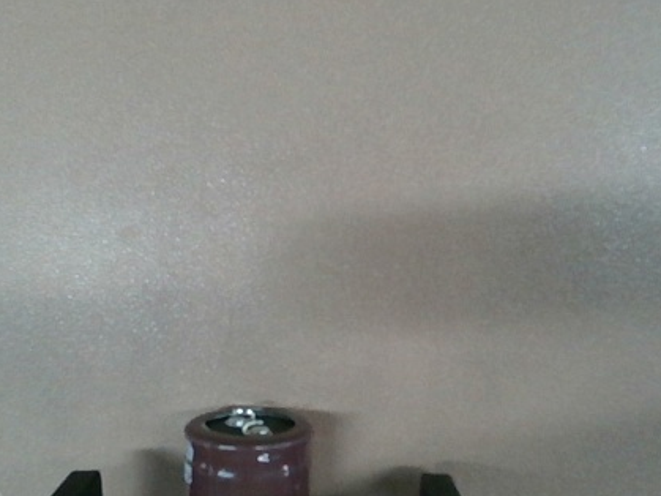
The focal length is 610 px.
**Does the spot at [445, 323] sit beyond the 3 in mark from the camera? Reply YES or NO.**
YES

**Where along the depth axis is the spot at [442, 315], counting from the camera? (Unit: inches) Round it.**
6 in

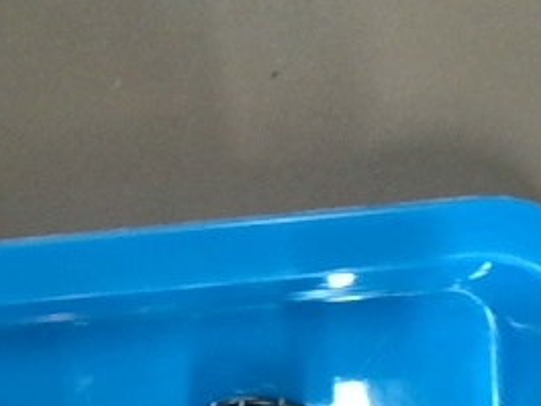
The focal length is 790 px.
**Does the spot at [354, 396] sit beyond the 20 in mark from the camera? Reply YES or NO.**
NO

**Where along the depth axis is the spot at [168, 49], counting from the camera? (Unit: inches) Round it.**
8 in

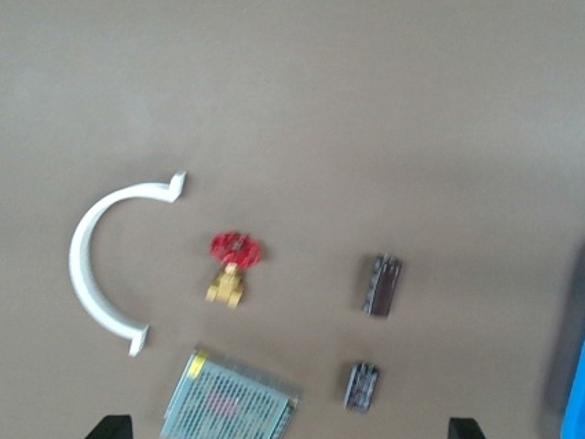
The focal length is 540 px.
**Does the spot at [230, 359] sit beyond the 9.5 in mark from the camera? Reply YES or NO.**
YES

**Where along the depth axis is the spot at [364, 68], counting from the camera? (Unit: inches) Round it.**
21 in

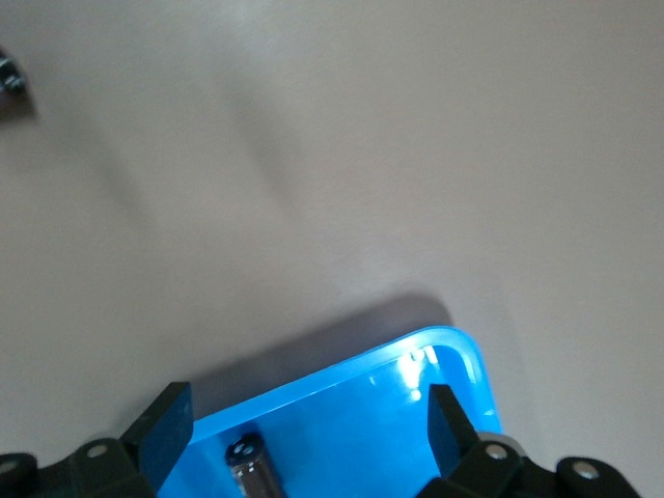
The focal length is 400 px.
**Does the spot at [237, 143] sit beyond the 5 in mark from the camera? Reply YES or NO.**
YES

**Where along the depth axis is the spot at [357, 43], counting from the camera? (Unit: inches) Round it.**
10 in

